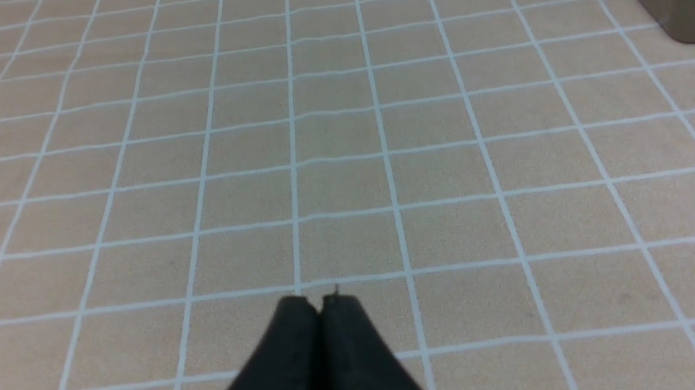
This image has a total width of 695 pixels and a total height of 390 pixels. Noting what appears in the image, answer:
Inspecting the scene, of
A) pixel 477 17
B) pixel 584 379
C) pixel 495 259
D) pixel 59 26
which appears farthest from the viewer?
pixel 59 26

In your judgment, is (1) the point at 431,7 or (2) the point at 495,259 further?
(1) the point at 431,7

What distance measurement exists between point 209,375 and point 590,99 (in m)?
0.23

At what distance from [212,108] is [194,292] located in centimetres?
12.9

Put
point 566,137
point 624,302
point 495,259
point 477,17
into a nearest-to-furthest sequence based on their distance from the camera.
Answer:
point 624,302
point 495,259
point 566,137
point 477,17

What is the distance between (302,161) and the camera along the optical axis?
0.35m

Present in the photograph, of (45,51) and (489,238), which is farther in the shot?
(45,51)

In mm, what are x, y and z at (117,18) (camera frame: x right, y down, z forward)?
(-158, -122, 472)

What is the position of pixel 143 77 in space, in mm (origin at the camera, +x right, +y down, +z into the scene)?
(-124, -72, 418)

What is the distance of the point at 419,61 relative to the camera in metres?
0.40

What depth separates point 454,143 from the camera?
35.0 centimetres

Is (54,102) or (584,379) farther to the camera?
(54,102)

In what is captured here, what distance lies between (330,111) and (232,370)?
160mm

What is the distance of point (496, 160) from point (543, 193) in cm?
2.9

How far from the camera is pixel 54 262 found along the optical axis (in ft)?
1.03

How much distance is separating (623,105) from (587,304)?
12.7 cm

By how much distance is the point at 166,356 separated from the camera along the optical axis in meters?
0.28

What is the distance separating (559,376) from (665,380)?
0.04 metres

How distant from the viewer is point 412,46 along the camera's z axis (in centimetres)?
41.2

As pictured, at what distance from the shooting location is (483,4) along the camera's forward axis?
0.44m

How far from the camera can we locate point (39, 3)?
0.50m

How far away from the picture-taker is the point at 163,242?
1.045 ft

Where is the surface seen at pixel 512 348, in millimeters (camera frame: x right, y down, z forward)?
(61, 57, 266)
